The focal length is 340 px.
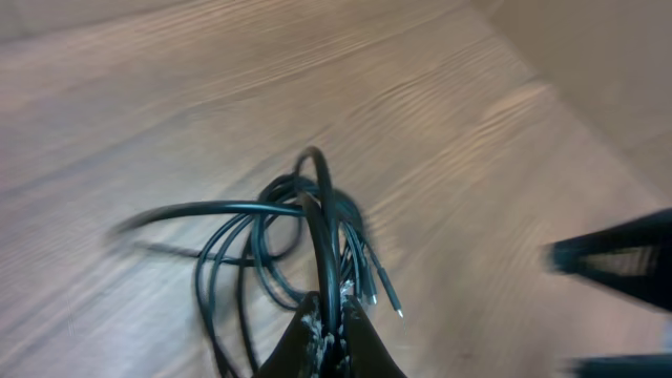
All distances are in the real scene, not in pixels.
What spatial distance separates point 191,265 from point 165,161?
0.117 meters

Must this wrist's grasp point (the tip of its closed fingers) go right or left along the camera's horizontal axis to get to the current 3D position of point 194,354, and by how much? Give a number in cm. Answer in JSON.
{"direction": "left", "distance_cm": 12.5}

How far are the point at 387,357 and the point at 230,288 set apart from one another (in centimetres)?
30.1

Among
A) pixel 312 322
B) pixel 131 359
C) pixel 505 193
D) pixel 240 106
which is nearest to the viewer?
pixel 312 322

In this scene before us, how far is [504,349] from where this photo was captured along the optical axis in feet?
1.325

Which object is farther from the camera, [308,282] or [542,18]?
[542,18]

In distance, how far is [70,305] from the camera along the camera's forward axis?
284mm

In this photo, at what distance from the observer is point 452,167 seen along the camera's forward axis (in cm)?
50.4

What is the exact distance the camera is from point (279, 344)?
65 millimetres

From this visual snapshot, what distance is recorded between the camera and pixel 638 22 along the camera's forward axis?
559 mm

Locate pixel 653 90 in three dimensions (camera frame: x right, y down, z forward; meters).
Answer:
(0.548, -0.171, 0.585)

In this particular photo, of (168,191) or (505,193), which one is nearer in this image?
(168,191)

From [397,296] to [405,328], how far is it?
34mm

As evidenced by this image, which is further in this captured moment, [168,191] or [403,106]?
[403,106]

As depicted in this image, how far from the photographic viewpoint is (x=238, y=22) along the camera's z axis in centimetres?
48.4

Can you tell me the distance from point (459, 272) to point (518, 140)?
292 mm

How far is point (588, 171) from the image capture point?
0.616m

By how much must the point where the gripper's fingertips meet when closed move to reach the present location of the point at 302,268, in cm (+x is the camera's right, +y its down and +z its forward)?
(-3.6, 5.0, 26.8)

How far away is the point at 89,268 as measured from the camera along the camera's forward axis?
299mm

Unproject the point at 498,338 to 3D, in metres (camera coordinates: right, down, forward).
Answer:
(0.194, 0.179, 0.407)

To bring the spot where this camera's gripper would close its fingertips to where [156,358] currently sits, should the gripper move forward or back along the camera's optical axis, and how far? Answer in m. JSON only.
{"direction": "forward", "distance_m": 0.193}

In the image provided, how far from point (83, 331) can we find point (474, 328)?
1.297 feet

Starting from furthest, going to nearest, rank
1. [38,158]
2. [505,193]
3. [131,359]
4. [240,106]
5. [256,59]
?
[505,193] → [256,59] → [240,106] → [38,158] → [131,359]

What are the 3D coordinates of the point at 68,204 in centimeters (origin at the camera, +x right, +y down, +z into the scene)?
(-25.0, 1.4, 31.5)

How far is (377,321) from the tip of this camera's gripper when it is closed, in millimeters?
296

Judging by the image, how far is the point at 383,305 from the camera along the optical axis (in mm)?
378

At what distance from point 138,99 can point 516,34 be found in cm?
70.6
